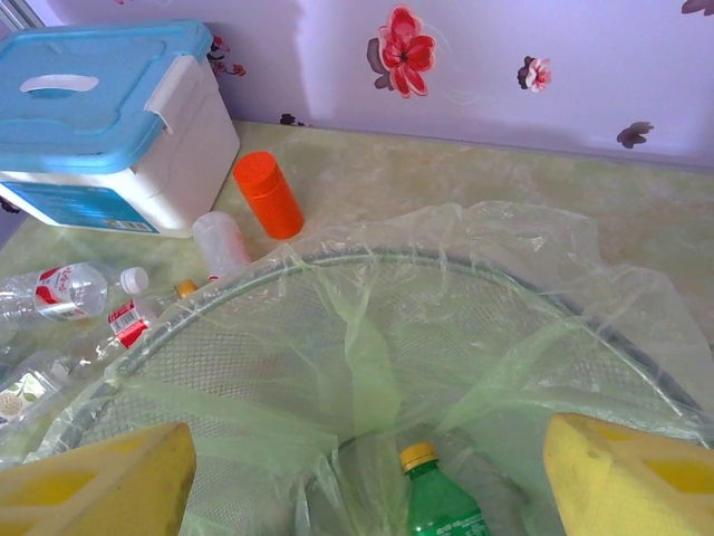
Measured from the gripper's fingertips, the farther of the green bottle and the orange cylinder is the orange cylinder.
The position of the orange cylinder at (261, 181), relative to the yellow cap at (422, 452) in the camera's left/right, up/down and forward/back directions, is 6 in left, 10 in up and 4 in forward.
